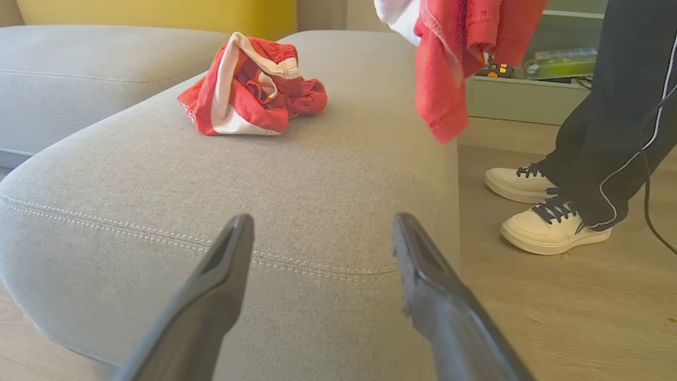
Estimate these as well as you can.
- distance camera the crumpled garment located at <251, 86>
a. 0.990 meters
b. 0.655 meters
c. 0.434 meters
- c. 0.434 meters
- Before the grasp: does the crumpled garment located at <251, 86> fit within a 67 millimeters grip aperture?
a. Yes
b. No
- b. No
